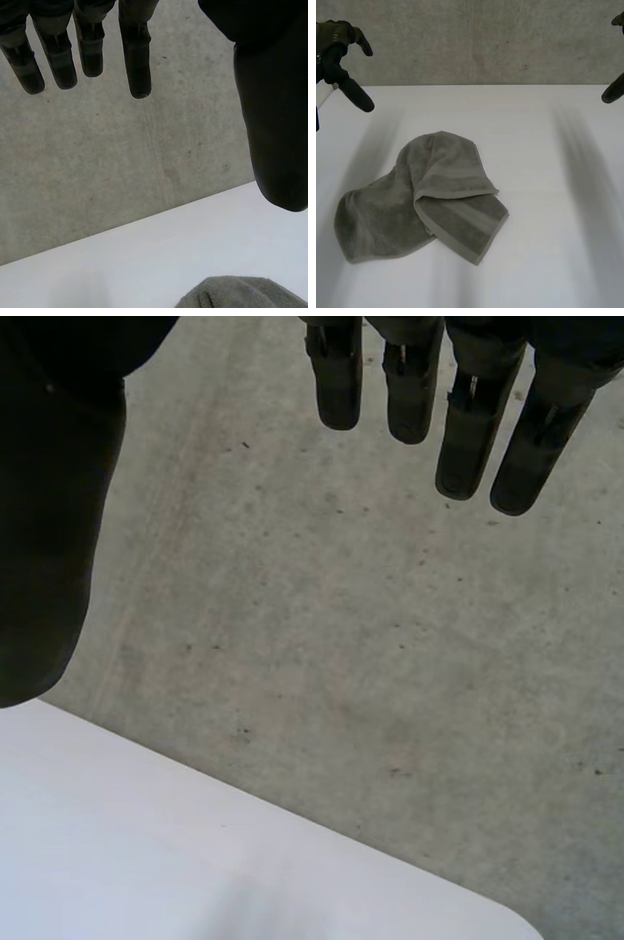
From the camera, how far is point <14, 129>?
[A] 1233 mm
[B] 590 mm
B
camera to point <123, 289> distance pls
[A] 468 mm
[B] 233 mm
A
distance point <36, 195> and point <53, 237>
[A] 555 mm
[B] 263 mm
[C] 1174 mm
[D] 124 mm
D
camera to point <54, 251> distance pls
[A] 1078 mm
[B] 226 mm
[C] 380 mm
[D] 640 mm
D
How far into the scene is point <53, 237>, counting from the camera?
[A] 657 mm
[B] 380 mm
[C] 219 mm
A
Can you tell how far point <300, 229> is from the camera?
[A] 347 mm
[B] 211 mm
[C] 569 mm
[D] 129 mm
C
Camera distance of point <162, 78>?
[A] 689 mm
[B] 1784 mm
[C] 1109 mm
[D] 2869 mm
A
Camera distance of point <36, 195>?
[A] 628 mm
[B] 363 mm
A
